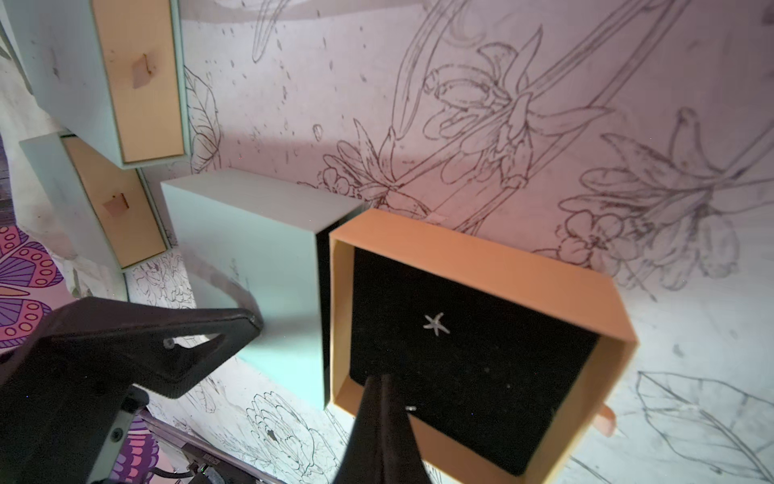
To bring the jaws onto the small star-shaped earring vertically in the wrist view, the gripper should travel 15 mm up.
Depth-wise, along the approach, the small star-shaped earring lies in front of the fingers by 15 mm.
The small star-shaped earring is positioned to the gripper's right.
